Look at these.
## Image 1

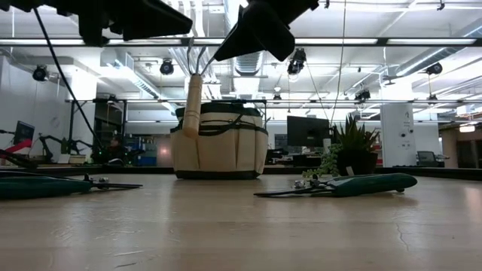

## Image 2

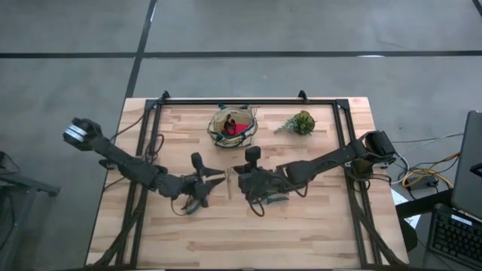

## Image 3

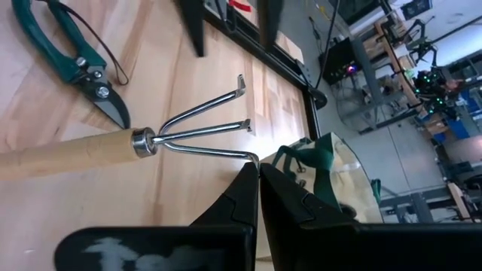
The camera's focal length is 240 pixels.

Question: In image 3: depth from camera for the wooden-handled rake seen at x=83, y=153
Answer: about 0.13 metres

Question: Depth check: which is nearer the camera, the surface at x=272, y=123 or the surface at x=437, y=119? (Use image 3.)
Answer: the surface at x=272, y=123

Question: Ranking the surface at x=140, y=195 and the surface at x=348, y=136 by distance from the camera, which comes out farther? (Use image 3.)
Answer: the surface at x=348, y=136

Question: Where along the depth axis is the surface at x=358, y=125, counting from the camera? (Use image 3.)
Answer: about 3.41 metres

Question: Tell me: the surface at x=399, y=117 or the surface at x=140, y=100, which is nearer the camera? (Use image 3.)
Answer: the surface at x=140, y=100

